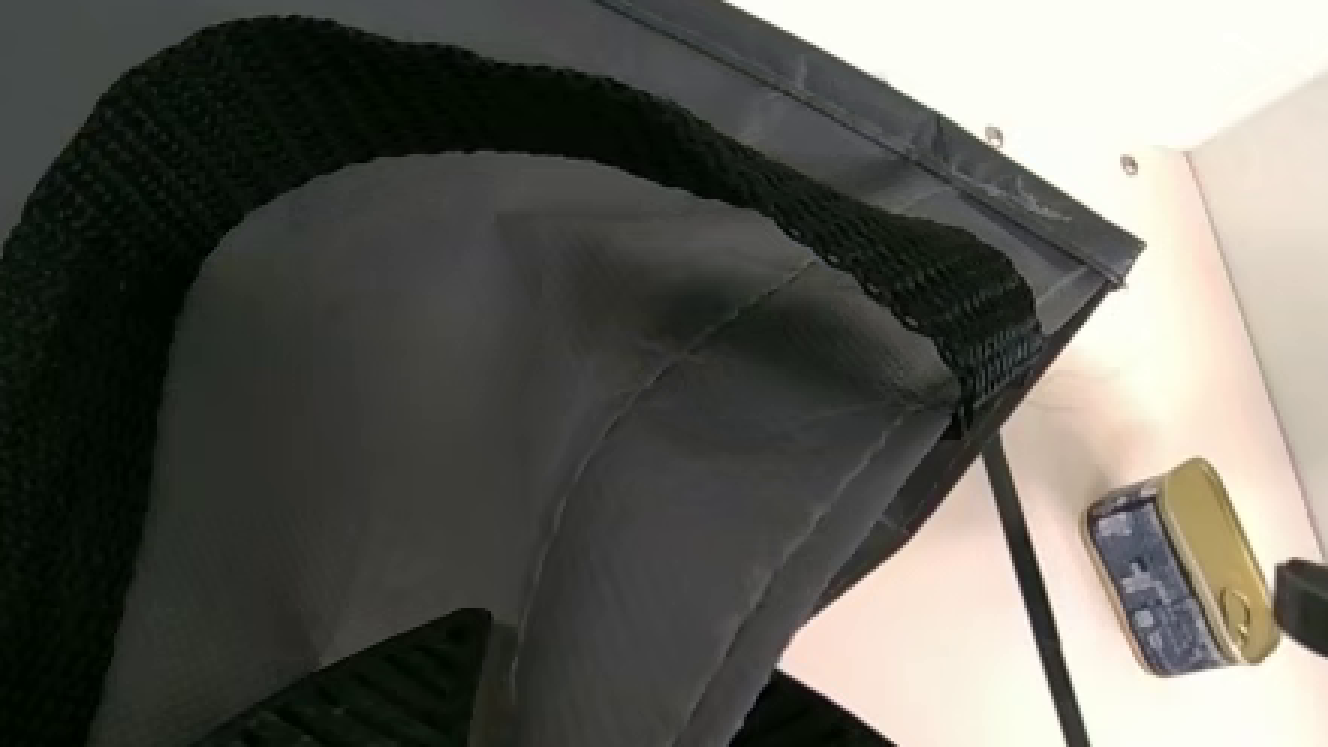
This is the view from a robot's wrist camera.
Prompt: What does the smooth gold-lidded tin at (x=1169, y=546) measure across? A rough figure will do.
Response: 7 cm

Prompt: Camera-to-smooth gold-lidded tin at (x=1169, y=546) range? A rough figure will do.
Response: 54 cm

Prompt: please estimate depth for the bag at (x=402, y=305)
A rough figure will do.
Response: 19 cm

